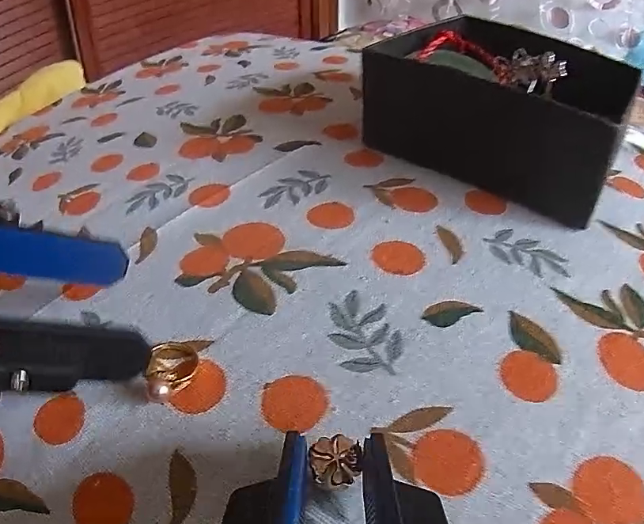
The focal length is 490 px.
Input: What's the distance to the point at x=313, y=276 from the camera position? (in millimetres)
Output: About 187 mm.
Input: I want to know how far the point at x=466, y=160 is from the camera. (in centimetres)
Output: About 23 cm.
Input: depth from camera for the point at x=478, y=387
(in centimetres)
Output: About 15 cm.
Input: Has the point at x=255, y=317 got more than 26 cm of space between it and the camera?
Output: Nope.
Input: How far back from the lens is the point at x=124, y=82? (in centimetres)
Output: About 38 cm.
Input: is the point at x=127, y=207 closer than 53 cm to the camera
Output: Yep.
